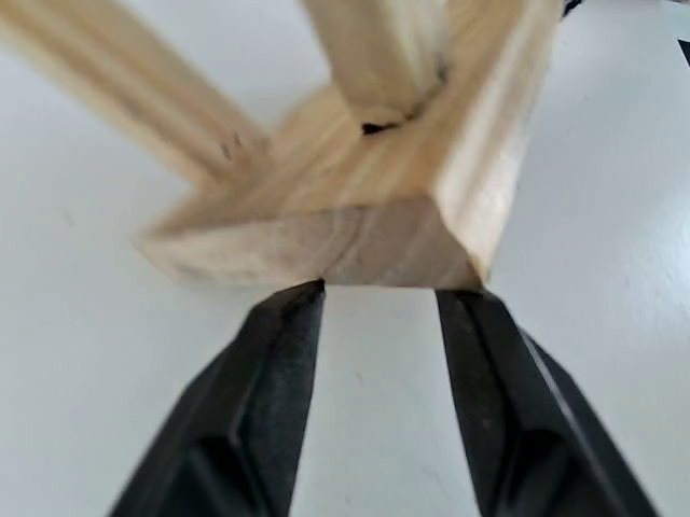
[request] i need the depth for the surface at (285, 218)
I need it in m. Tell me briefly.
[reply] The camera sees the surface at (285, 218) at a depth of 0.080 m.
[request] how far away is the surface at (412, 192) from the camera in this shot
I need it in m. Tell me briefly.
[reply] The camera is separated from the surface at (412, 192) by 0.060 m.
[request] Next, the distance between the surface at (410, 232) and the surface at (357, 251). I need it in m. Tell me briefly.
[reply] Measured in 3D, the distance from the surface at (410, 232) to the surface at (357, 251) is 0.016 m.
